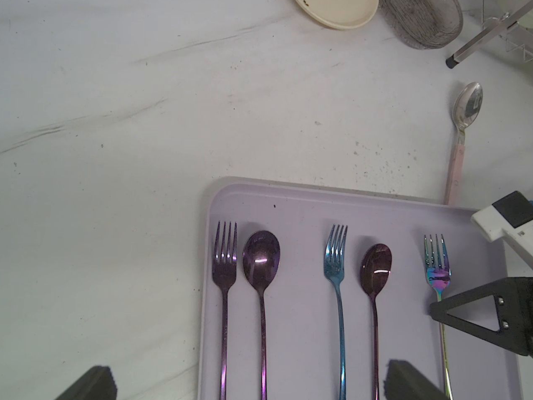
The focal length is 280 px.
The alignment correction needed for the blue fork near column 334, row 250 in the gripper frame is 11.4 cm right and 8.3 cm down.
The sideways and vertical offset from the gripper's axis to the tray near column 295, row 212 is 7.2 cm right and 4.9 cm down.
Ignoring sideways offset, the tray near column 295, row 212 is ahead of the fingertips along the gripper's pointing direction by 21.3 cm.
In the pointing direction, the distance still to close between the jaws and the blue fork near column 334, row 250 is 19.3 cm.
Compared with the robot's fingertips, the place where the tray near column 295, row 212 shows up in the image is higher.
